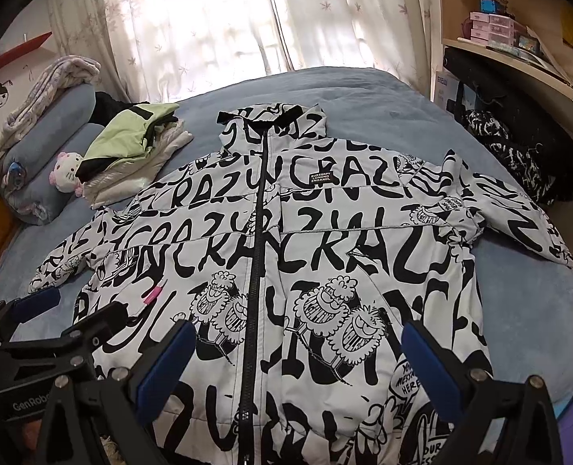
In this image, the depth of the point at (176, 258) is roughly 0.358 m.
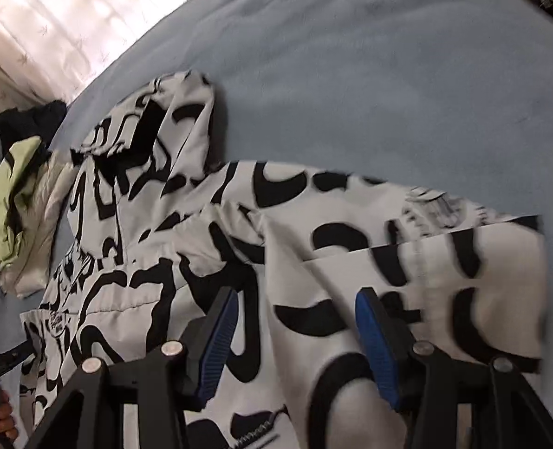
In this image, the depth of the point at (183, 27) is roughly 0.563 m.
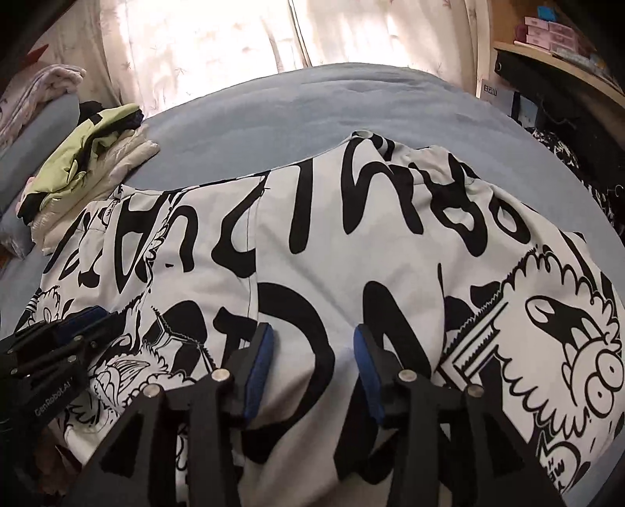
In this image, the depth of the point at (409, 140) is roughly 0.261 m.
